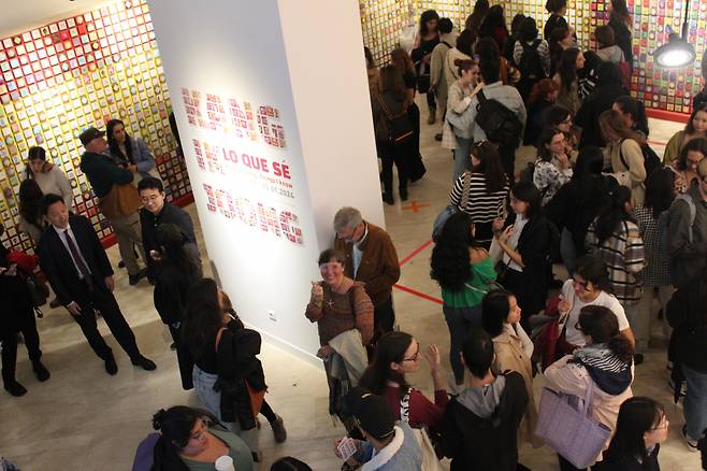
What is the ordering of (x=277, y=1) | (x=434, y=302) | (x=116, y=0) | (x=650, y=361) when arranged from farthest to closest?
1. (x=116, y=0)
2. (x=434, y=302)
3. (x=650, y=361)
4. (x=277, y=1)

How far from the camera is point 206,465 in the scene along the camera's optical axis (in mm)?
3977

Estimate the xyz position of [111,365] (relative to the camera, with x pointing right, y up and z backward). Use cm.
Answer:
(-227, -121, -704)

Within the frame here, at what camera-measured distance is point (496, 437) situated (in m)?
4.04

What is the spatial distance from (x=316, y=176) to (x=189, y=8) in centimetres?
161

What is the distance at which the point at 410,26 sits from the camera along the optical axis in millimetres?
12125

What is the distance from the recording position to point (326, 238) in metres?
5.89

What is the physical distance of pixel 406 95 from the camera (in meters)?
8.48

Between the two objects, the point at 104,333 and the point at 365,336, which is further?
the point at 104,333

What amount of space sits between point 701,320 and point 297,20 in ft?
10.7

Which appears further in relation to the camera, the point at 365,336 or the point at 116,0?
the point at 116,0

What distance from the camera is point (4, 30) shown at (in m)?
7.98

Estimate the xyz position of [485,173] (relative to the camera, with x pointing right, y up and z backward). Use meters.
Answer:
(1.08, 0.51, -6.19)

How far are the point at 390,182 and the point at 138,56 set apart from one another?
11.3 feet

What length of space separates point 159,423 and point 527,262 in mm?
3016

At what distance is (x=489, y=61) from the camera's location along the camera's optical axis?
756 centimetres

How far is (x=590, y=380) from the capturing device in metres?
4.27

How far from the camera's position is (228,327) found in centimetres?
510

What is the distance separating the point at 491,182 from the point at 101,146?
401cm

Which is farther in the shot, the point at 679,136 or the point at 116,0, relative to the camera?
the point at 116,0

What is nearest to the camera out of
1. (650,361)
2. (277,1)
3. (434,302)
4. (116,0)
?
(277,1)

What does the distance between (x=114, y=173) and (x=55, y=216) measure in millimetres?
1472

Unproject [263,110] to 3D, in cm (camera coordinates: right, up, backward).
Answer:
(-67, 94, -562)
